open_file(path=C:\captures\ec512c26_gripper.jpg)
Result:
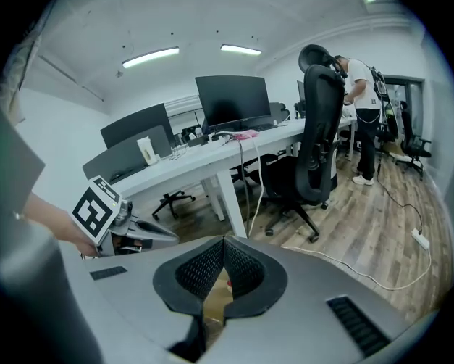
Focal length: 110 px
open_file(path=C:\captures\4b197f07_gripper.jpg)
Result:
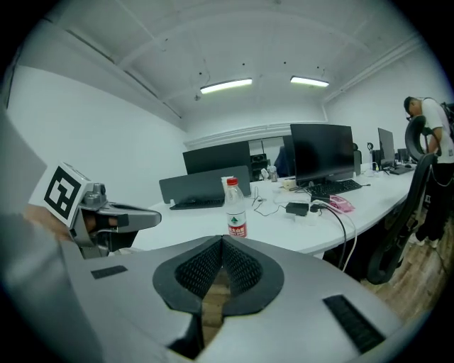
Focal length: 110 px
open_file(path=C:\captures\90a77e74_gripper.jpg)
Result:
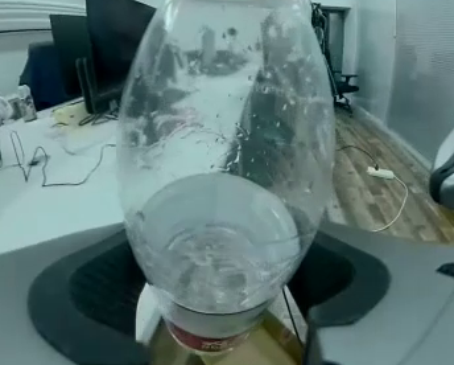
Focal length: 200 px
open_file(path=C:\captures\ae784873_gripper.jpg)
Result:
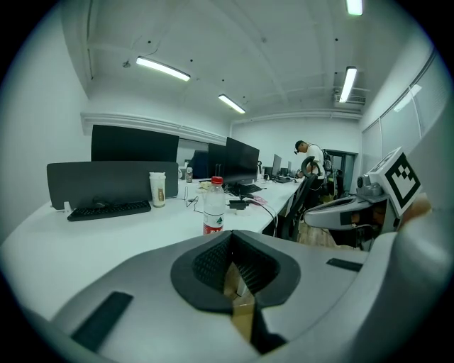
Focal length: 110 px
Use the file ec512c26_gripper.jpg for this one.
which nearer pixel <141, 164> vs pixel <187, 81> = pixel <141, 164>
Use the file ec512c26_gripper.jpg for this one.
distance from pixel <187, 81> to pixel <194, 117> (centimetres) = 112.0
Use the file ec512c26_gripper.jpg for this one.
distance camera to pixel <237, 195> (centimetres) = 143.7
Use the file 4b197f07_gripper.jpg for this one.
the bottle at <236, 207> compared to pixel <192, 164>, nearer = bottle at <236, 207>
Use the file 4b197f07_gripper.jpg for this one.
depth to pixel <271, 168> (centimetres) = 119.6
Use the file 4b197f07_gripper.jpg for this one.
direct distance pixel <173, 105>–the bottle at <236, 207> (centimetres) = 389.6
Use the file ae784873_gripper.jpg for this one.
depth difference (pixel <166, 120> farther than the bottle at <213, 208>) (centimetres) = 228.3
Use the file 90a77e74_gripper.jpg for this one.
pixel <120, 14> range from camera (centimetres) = 47.3
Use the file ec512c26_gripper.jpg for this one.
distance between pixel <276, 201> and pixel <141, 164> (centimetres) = 119.7
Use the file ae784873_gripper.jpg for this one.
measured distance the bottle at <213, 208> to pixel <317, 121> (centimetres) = 433.2
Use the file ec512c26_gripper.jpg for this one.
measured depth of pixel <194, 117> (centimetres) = 320.6
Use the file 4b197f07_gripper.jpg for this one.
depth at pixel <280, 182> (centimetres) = 110.5
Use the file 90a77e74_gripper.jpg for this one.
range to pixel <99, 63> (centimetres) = 47.2
